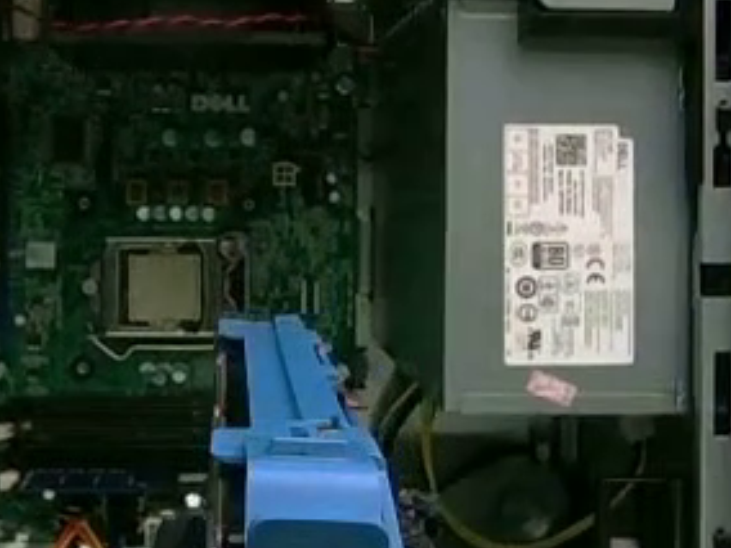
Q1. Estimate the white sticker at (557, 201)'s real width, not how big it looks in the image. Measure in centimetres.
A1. roughly 4.3 centimetres

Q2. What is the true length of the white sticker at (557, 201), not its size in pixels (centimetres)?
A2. roughly 7.7 centimetres

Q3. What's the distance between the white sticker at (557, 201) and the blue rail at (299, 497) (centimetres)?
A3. roughly 22.0 centimetres

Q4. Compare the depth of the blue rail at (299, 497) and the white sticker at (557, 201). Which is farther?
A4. the white sticker

